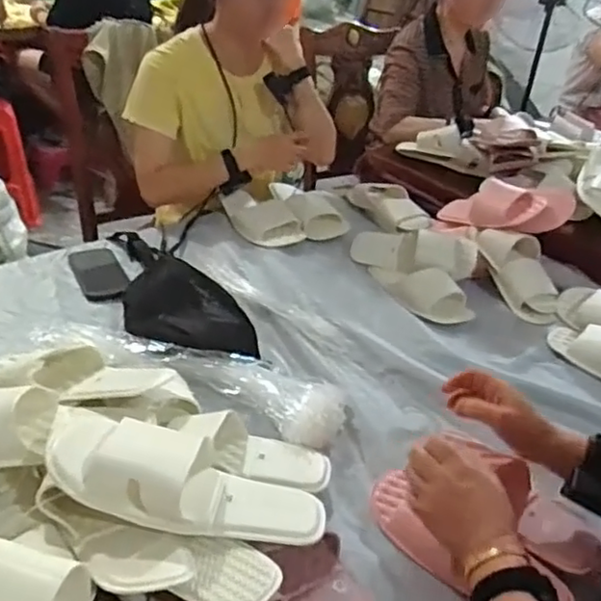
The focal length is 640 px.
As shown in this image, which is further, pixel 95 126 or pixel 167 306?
pixel 95 126

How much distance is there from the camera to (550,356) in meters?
0.956

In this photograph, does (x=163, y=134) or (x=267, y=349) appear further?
(x=163, y=134)

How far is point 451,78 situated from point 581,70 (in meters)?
0.731

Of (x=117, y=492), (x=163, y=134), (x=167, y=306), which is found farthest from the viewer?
(x=163, y=134)

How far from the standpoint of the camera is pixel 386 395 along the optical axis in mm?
860

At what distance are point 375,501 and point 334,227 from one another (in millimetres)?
661

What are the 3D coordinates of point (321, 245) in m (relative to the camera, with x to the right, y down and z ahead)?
(0.039, -0.105, 1.208)

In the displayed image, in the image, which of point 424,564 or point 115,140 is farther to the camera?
point 115,140

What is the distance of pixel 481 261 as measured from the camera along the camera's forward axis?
1118 millimetres

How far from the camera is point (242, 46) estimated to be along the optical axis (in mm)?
1221

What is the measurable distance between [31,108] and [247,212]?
183.9 cm

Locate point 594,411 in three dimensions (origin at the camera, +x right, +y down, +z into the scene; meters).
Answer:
(0.373, 0.141, 0.810)

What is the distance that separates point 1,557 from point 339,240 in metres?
0.850

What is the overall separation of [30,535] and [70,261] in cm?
57.6

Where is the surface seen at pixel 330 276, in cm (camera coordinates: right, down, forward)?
(5.4, -4.2, 113.1)

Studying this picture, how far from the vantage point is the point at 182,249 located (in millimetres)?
1137

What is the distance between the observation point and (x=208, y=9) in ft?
4.041

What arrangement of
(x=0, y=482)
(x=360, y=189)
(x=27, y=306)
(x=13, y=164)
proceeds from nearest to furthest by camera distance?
(x=0, y=482) → (x=27, y=306) → (x=360, y=189) → (x=13, y=164)

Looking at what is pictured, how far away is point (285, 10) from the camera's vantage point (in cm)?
115.9

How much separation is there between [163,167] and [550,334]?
759 mm

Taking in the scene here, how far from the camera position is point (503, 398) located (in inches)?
28.06

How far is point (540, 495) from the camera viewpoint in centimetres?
73.1
